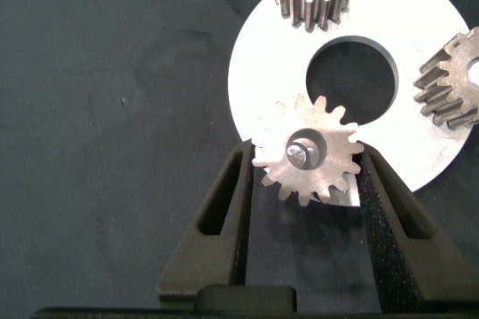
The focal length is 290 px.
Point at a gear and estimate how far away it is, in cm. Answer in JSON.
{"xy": [306, 150], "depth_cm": 11.3}
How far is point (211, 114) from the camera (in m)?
0.174
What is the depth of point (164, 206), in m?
0.172
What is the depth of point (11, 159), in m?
0.178
